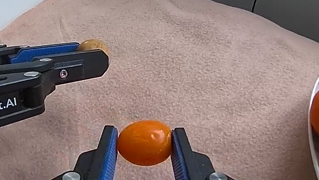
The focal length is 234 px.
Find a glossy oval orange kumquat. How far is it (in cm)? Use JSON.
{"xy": [144, 142], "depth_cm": 10.9}
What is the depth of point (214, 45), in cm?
23.2
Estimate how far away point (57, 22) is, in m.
0.31
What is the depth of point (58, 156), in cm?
17.0
